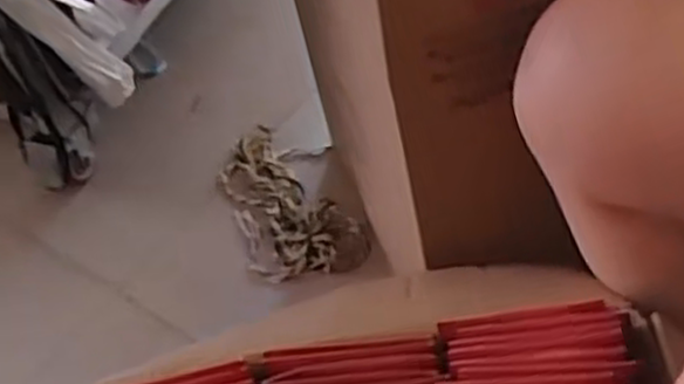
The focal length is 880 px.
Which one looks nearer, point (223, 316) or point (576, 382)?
point (576, 382)

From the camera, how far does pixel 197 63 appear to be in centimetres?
116.7

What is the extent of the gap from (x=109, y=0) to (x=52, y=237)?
28.4 cm

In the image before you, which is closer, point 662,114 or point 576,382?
point 662,114

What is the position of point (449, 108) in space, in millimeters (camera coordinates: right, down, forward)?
(75, -59, 607)

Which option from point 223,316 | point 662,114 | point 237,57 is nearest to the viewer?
point 662,114

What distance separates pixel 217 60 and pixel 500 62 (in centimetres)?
63.8

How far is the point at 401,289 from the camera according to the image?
710 millimetres

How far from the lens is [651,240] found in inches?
20.43

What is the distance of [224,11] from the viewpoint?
1.154 m

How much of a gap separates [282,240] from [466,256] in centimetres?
31.8

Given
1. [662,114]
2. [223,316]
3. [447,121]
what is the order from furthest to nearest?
[223,316], [447,121], [662,114]

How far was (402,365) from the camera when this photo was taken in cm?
54.2

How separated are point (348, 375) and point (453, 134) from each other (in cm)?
18.9

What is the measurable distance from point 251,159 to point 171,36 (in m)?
0.232

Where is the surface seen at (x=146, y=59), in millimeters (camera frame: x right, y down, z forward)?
(-255, -178, 1197)

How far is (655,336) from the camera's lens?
0.540 m

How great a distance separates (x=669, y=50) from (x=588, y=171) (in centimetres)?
8.7

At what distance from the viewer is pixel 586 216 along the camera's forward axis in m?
0.526

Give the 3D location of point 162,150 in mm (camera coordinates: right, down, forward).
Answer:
(-246, -59, 1262)

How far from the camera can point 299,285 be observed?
38.02 inches

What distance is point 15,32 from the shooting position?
86.8 cm

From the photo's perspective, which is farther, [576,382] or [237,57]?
[237,57]
